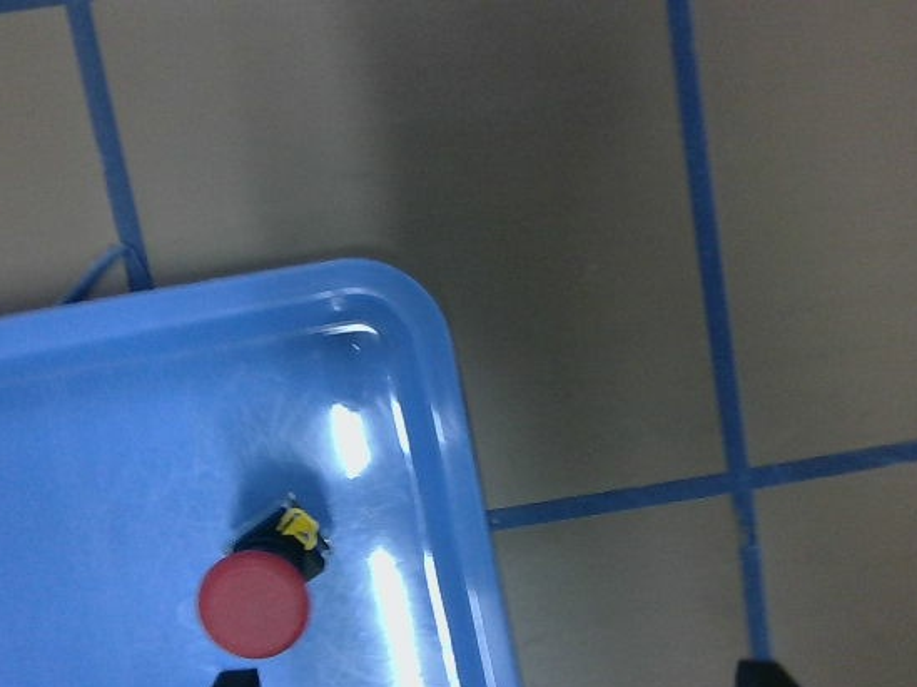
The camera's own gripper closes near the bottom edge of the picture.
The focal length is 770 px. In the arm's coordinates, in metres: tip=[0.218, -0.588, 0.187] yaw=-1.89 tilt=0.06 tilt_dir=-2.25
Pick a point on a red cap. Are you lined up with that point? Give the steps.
Red cap: pixel (251, 597)
Going straight down, the gripper lands at: (445, 495)
Offset right in the picture ≈ -0.071 m
Offset up in the picture ≈ -0.022 m
Picture right, in the arm's axes = (cos(yaw), sin(yaw)) = (cos(-1.89), sin(-1.89)) = (-0.314, -0.949)
Picture up, in the arm's axes = (-sin(yaw), cos(yaw)) = (0.949, -0.314)
Move = offset right × picture right + offset up × picture up = -0.071 × (-0.314, -0.949) + (-0.022) × (0.949, -0.314) = (0.001, 0.074) m
New position = tip + move = (0.218, -0.588) + (0.001, 0.074) = (0.219, -0.514) m
Length of the move = √(0.001² + 0.074²) = 0.074 m
Lined up (within 0.02 m)? 0.074 ≥ 0.02, so no
